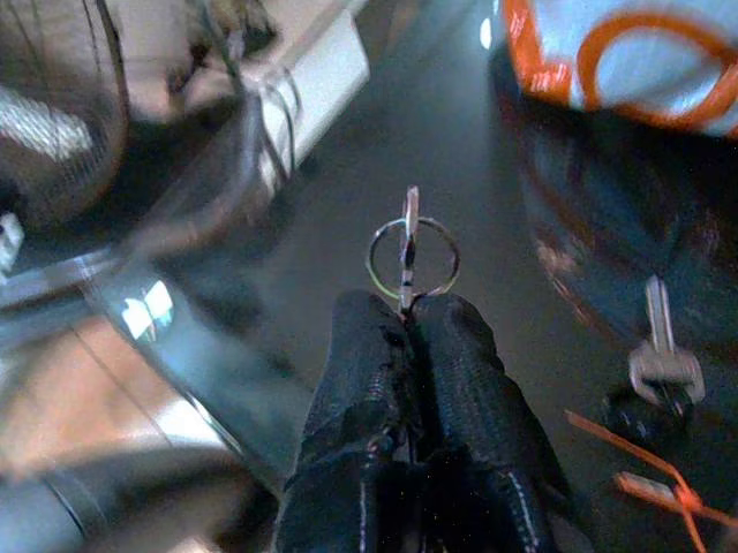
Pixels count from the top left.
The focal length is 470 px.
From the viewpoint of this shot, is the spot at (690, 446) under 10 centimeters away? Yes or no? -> no
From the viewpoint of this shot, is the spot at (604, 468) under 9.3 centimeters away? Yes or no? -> no
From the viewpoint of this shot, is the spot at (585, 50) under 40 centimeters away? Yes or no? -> yes
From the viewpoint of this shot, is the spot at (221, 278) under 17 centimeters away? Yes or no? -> no
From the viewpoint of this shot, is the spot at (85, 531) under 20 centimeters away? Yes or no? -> no
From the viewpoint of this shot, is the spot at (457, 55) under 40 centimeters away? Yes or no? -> yes
